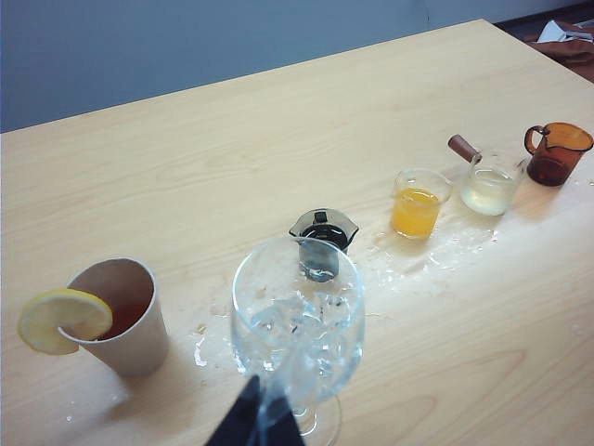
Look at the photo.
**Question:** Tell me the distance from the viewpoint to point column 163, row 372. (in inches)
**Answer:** 15.1 in or so.

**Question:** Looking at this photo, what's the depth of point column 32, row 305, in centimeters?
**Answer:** About 30.1 cm.

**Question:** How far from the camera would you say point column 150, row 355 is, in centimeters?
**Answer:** 36.2 cm, roughly.

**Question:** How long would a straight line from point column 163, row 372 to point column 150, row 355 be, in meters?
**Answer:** Straight line: 0.032 m.

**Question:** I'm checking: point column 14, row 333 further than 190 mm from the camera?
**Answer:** yes

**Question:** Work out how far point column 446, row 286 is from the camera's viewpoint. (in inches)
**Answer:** Depth: 17.6 in.

